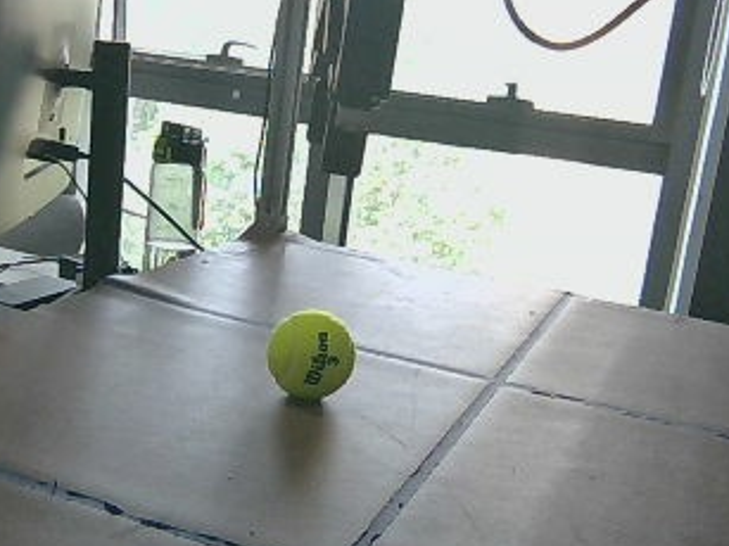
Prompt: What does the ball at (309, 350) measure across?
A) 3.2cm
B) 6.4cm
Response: B

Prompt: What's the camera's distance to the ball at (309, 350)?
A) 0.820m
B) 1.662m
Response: A

